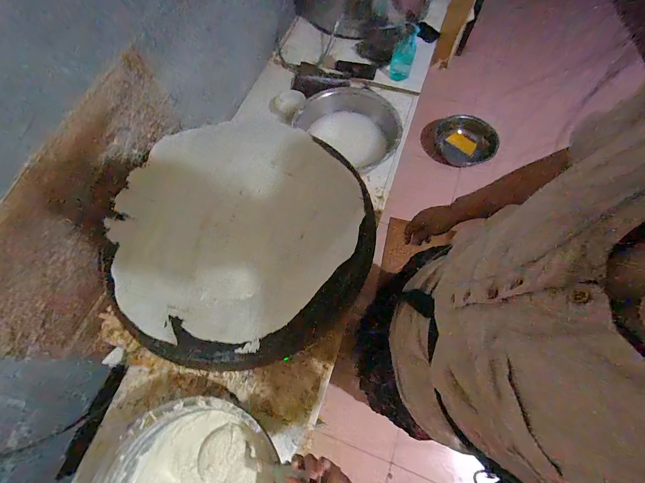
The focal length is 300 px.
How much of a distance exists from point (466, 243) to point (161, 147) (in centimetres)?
66.3

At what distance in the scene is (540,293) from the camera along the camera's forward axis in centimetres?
23.3

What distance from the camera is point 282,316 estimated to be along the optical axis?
0.527 m

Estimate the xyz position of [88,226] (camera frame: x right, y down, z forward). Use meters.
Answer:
(-0.537, -0.034, 0.681)

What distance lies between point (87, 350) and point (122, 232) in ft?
1.333

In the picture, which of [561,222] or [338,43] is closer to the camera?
[561,222]

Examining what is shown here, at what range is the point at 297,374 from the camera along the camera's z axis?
76.9 centimetres

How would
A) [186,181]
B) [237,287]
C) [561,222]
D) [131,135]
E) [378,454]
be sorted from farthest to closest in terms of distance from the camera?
[378,454] > [131,135] > [186,181] > [237,287] > [561,222]

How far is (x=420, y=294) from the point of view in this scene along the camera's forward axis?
0.525 m

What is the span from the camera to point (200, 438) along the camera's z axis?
69.4 cm

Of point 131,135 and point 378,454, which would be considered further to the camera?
point 378,454

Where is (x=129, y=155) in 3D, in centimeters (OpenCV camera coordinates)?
(-47.4, -21.3, 73.0)

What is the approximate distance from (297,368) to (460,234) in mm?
545

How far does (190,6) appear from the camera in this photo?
0.780m

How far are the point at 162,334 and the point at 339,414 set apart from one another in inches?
38.39

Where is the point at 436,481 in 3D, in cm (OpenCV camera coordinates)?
(42.1, 88.7, 109.6)

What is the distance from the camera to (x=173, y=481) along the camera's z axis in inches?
26.15

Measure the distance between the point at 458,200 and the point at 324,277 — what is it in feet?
1.091

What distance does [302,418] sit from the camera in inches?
29.05

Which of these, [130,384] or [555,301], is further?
[130,384]

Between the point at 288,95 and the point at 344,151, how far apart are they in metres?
0.281

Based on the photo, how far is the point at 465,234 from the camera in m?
0.425

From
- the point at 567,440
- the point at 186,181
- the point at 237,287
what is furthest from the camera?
the point at 186,181
